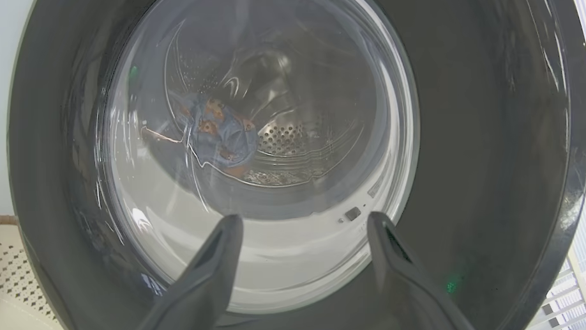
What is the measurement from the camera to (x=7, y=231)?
38.6cm

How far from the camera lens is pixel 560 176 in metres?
0.16

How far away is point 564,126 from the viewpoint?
6.04 inches

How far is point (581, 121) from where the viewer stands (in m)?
0.15
